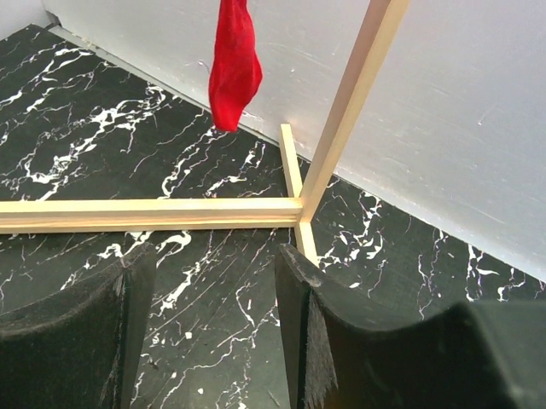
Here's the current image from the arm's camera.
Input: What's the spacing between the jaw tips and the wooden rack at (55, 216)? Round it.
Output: Approximately 27 centimeters
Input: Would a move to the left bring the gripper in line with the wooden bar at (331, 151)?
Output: No
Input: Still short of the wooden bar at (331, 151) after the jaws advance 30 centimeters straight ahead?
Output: No
